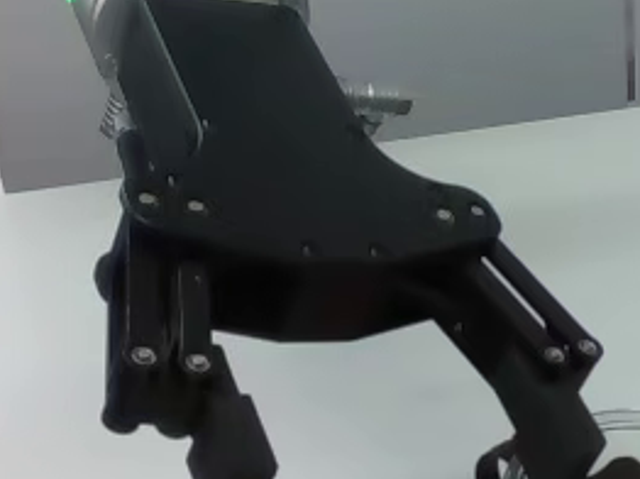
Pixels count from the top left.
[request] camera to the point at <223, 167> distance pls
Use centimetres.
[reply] 34.5 centimetres.
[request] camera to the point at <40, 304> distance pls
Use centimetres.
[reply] 66.2 centimetres.
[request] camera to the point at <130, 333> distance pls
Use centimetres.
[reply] 31.3 centimetres.
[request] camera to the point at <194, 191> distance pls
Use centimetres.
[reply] 33.7 centimetres.
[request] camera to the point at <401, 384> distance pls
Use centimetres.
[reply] 56.7 centimetres.
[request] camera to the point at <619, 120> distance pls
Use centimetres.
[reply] 78.0 centimetres.
